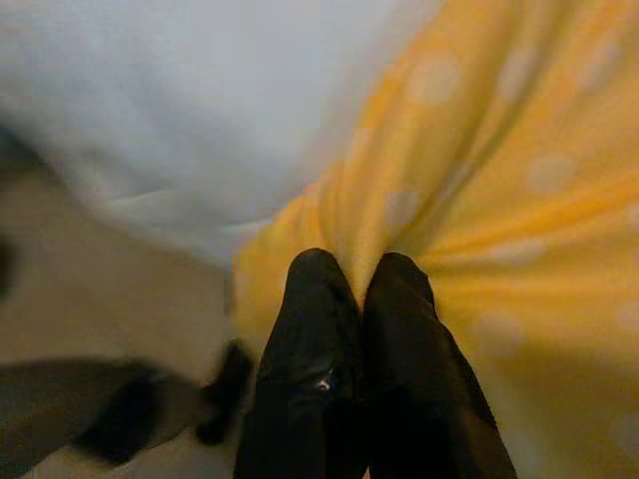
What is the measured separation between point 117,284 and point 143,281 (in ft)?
0.184

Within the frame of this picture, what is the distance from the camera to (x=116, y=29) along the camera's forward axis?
182 mm

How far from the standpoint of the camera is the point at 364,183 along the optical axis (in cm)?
8.5

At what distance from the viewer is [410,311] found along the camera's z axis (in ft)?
0.231

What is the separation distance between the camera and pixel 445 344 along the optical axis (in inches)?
2.59

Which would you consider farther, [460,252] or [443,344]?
[460,252]

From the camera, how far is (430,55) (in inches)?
3.19

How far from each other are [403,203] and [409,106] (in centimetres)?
2.0

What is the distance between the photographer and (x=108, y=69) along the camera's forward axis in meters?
0.192

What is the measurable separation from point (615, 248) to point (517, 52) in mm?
46

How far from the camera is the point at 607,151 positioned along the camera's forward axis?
0.269 ft

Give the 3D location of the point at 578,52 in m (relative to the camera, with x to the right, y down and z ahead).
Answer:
(0.053, -0.038, 0.082)

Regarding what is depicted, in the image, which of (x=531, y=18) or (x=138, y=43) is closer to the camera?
(x=531, y=18)

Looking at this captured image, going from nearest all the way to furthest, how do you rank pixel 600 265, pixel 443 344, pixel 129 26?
pixel 443 344, pixel 600 265, pixel 129 26

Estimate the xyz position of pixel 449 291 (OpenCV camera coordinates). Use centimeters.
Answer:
(3.2, 1.3, 10.1)

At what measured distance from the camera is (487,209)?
0.306ft

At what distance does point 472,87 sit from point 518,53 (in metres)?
0.012

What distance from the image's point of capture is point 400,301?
0.073 meters

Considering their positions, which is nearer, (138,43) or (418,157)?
(418,157)

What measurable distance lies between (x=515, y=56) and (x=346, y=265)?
0.055m

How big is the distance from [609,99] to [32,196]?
3.778 ft

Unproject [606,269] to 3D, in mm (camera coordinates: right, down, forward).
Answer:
(62, 7, 87)

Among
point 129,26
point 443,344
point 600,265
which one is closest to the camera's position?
point 443,344
